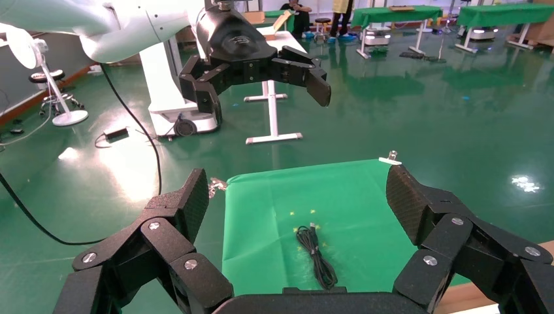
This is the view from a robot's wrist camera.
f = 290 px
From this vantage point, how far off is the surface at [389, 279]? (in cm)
63.3 centimetres
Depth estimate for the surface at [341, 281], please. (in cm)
63.1 centimetres
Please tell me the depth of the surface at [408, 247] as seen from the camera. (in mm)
703 millimetres
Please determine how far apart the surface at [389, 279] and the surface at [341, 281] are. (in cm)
10.9 centimetres
